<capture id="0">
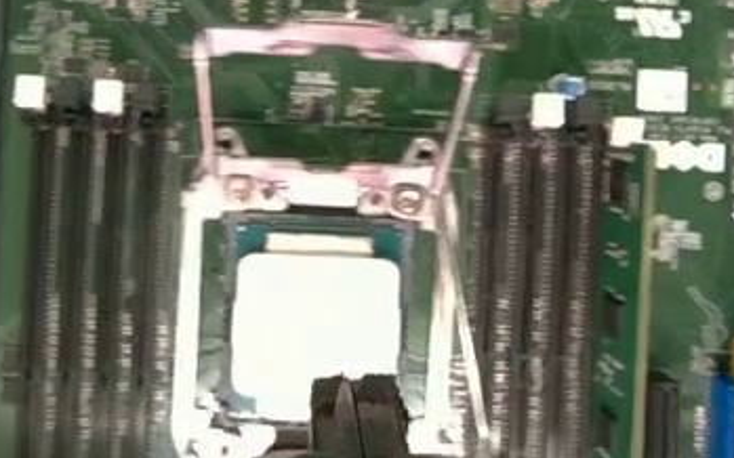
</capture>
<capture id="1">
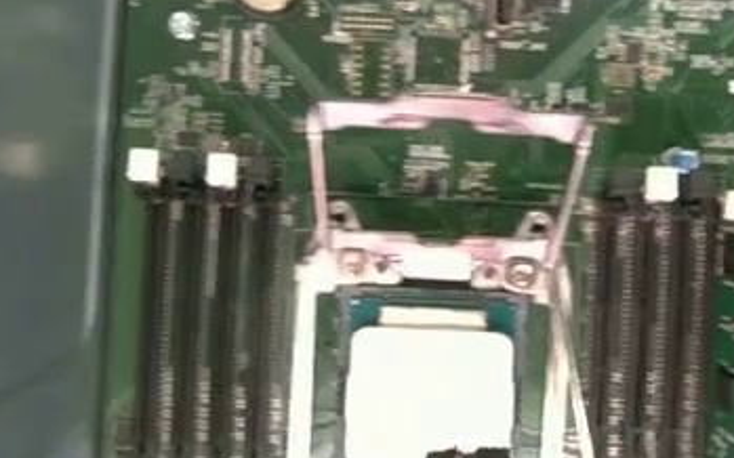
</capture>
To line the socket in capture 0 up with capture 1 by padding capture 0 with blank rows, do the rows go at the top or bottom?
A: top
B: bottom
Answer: A
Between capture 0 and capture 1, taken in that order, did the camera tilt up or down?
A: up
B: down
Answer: A
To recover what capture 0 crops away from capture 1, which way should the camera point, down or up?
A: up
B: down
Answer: A
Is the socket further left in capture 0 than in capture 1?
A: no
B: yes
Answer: B
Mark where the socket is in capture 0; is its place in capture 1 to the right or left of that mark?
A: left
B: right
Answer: B
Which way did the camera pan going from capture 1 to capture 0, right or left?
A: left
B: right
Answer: B
